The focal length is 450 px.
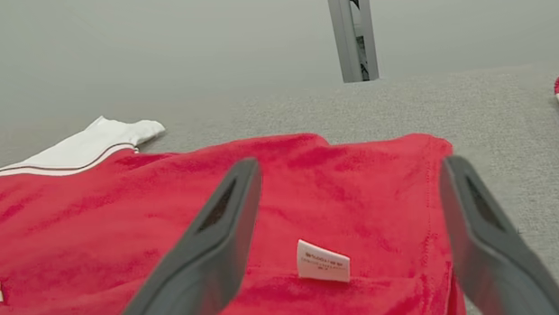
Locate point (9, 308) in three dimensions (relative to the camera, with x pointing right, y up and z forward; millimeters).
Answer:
(-156, -86, 293)

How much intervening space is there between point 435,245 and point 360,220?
0.048 meters

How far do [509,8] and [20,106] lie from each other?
0.908 metres

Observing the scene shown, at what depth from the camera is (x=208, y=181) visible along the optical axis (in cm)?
35.2

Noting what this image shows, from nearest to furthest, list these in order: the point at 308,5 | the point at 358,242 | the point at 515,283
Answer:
the point at 515,283
the point at 358,242
the point at 308,5

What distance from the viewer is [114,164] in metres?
0.408

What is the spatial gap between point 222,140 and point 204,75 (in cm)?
41.0

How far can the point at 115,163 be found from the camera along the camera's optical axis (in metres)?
0.407

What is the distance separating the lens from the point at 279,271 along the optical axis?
24.9 cm

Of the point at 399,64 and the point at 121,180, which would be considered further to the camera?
the point at 399,64

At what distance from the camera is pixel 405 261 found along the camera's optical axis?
9.46 inches

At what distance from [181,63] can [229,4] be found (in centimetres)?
14.4

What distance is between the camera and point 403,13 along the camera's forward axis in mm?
674

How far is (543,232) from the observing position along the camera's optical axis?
9.42 inches

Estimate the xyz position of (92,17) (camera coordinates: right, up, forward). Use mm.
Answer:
(-319, 240, 784)

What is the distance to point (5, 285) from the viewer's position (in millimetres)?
315

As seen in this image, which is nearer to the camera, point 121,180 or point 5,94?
point 121,180

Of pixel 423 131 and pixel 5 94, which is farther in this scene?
pixel 5 94

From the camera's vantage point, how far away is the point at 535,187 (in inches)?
10.51

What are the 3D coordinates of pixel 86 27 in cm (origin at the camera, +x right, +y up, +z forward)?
(-33.3, 22.6, 79.7)

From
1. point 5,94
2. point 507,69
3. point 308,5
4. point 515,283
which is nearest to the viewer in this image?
point 515,283

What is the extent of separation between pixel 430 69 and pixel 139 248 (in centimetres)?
57.0
